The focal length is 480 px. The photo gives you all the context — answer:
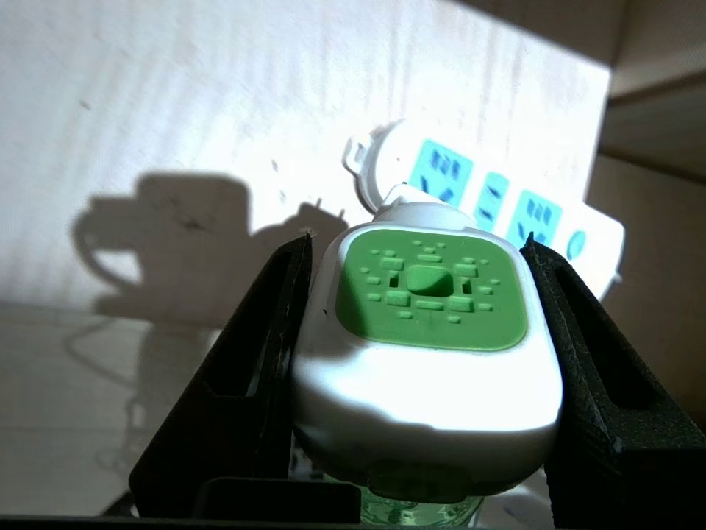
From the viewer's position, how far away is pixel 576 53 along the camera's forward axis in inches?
12.02

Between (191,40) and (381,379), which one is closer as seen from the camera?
(381,379)

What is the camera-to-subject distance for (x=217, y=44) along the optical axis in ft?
0.806

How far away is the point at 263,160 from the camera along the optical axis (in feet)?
0.841

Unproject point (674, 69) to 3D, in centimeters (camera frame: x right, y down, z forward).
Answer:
(18.7, -11.3, 26.8)

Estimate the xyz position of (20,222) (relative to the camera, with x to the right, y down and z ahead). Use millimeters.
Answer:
(-153, -19, 226)

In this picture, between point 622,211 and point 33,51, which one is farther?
point 622,211

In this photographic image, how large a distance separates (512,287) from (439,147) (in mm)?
184

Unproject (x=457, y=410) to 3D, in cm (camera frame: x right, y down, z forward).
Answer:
(1.6, 2.2, 7.2)

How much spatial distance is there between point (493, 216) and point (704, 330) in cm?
139.2

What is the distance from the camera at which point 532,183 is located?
26.9 centimetres

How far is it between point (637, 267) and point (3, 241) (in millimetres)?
1329

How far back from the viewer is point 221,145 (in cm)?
25.0

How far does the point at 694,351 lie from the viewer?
129.0 cm

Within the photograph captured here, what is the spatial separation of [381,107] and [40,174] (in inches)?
6.86

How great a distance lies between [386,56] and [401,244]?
0.210 m

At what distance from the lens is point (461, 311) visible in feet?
0.274

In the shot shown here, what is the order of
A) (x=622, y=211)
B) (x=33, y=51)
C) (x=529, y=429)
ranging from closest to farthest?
1. (x=529, y=429)
2. (x=33, y=51)
3. (x=622, y=211)

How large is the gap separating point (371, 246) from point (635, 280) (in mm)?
1330

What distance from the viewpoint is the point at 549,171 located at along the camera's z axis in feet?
1.004

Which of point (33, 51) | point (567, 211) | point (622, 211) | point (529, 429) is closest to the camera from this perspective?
point (529, 429)

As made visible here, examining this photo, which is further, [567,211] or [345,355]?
[567,211]

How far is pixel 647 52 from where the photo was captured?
0.287 m
